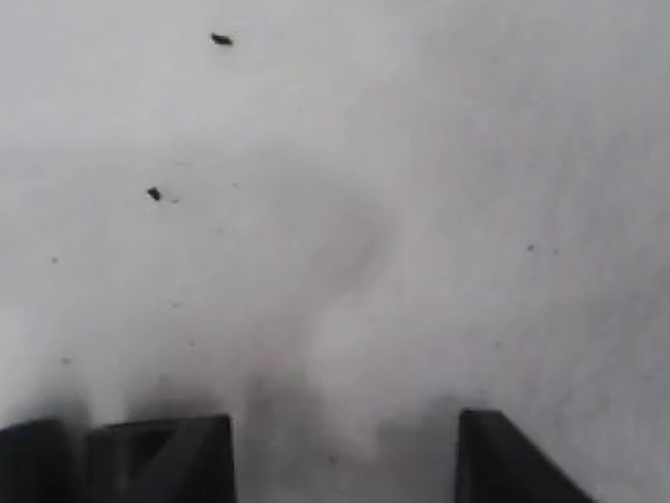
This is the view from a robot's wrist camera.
Prompt: If you stretched a string from the point at (464, 264) straight to the point at (179, 223), how long would it be? A rough figure will do.
Response: 5 cm.

Prompt: How far away does the point at (132, 388) sit from the point where this was shot? A rough figure will do.
Response: 14 cm.

Prompt: What's the range from the camera to the point at (139, 171)? A rough figure will do.
Response: 15 cm.

Prompt: Estimate the distance between the camera and the point at (100, 207). A rough figure will do.
Response: 15 cm.

Prompt: At what distance from the camera does the point at (179, 223) appear? A rough figure will do.
Response: 15 cm.

